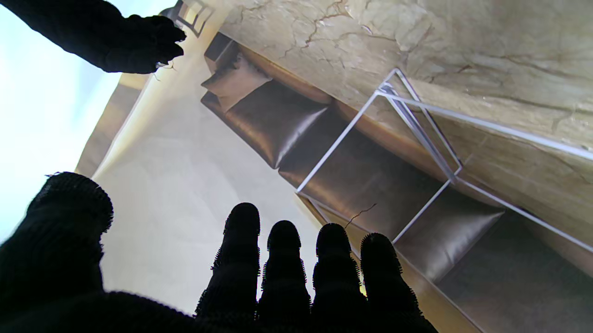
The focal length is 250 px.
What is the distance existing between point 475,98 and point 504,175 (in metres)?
0.177

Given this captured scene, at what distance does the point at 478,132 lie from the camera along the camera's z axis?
0.899 ft

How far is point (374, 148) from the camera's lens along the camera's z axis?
0.529 meters

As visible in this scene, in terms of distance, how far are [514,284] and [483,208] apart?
0.387 feet

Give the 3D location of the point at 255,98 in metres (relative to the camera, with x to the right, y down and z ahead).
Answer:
(-0.100, -0.218, 0.720)

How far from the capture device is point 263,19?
1.442ft

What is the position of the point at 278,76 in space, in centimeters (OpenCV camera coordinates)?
(-3.1, -27.4, 70.1)

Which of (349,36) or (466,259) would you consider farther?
(466,259)

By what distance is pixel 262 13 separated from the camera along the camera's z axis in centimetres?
41.6

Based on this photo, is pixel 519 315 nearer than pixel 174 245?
Yes

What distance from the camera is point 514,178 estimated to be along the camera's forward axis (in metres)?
0.313

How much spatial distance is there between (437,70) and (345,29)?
0.342 ft

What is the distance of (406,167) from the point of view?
49.3cm

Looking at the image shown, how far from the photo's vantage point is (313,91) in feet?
2.102

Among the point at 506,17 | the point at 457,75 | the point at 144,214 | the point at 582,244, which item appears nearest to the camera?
the point at 506,17

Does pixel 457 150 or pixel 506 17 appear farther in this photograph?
pixel 457 150

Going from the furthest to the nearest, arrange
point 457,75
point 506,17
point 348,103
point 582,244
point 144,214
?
1. point 144,214
2. point 348,103
3. point 582,244
4. point 457,75
5. point 506,17

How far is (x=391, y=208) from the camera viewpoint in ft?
1.584

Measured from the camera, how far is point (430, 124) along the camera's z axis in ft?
1.094

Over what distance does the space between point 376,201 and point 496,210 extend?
19.0cm

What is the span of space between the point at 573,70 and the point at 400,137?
0.388m

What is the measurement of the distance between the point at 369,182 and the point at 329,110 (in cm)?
20.4

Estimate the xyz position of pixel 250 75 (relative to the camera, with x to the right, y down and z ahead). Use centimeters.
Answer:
(-11.6, -29.5, 74.7)
